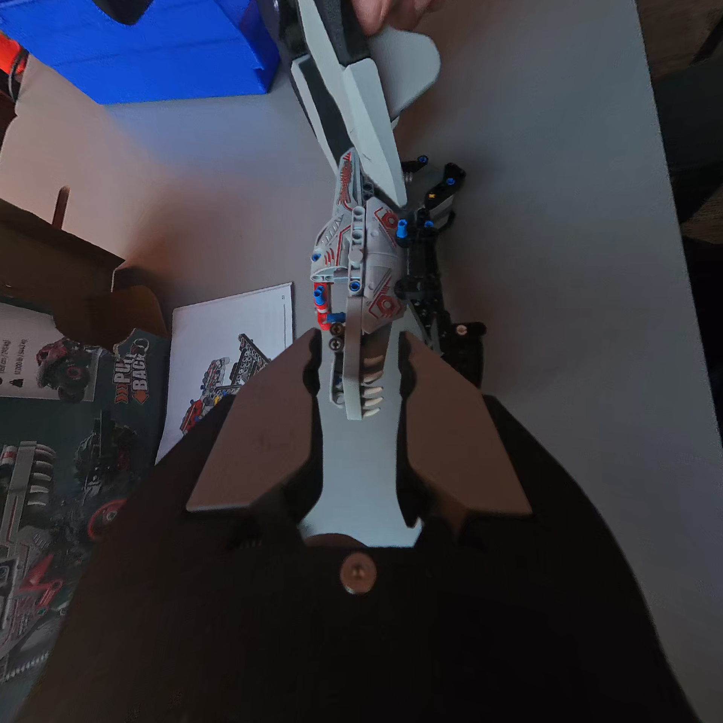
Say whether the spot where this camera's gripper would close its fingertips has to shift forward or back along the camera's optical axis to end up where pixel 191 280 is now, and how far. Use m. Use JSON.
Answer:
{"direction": "forward", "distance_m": 0.136}

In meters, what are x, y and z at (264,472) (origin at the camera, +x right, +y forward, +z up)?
(-0.023, 0.070, -0.026)

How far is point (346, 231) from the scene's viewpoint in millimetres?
172

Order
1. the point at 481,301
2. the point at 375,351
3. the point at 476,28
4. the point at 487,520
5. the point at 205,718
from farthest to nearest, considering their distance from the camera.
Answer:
the point at 476,28, the point at 481,301, the point at 375,351, the point at 487,520, the point at 205,718

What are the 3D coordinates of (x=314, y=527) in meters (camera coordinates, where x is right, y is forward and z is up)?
(-0.032, 0.212, -0.116)

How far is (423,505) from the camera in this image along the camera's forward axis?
7.2cm

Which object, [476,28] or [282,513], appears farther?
[476,28]

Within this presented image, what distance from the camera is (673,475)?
0.530 ft

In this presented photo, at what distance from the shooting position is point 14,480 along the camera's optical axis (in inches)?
6.75

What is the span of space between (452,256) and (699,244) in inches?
8.19

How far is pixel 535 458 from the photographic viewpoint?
0.074 meters

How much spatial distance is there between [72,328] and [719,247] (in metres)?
0.541

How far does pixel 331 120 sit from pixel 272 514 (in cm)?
22.8

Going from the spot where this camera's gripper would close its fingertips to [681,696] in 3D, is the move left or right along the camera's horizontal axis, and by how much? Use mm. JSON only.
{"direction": "right", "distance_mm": 44}

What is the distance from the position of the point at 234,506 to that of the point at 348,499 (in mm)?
160

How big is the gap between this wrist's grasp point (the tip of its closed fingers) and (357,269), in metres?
0.036

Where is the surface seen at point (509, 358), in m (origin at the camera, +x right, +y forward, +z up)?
(0.095, 0.195, 0.002)

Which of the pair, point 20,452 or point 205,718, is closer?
point 205,718

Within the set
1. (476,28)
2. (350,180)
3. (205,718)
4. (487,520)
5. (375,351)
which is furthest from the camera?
(476,28)

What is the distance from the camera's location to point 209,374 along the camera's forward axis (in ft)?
0.856

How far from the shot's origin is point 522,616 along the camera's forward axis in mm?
45

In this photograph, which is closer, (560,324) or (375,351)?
(375,351)

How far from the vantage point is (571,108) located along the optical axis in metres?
0.213

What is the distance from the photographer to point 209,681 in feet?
0.129

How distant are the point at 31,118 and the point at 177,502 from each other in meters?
0.688

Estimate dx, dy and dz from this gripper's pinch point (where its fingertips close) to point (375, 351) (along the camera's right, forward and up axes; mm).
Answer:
(8, 10, -10)

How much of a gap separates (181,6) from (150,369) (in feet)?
0.943
